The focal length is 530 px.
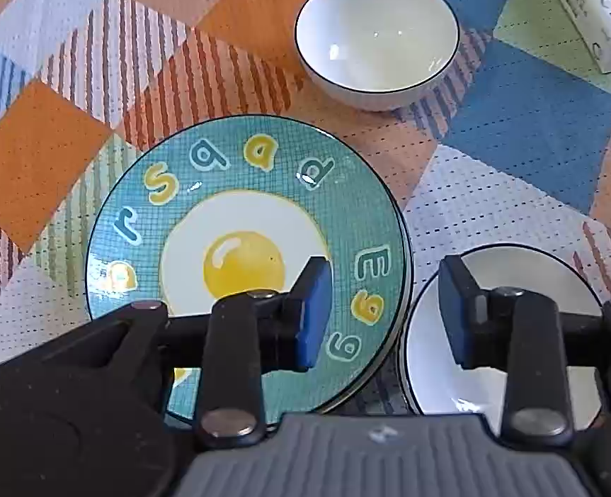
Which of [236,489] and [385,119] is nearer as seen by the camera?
[236,489]

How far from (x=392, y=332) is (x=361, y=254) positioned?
0.059 metres

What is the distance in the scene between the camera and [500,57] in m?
0.404

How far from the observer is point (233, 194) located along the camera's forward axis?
35.6 cm

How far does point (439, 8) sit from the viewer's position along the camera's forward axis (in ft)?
1.176

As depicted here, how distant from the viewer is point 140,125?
41.4 cm

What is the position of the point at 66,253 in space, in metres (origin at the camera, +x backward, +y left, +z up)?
(-0.382, 0.186, -0.011)

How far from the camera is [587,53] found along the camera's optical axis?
398mm

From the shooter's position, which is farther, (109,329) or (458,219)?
(458,219)

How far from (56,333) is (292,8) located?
1.115ft

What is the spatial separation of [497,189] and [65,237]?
1.085 feet

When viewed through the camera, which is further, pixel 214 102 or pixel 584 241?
pixel 214 102

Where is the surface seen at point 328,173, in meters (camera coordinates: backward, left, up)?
(-0.343, -0.015, 0.049)

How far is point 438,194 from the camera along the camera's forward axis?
1.213ft

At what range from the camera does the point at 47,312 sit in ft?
1.204

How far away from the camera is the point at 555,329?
8.5 cm

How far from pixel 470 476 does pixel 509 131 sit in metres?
0.373

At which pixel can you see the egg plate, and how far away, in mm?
[232, 205], 353 mm
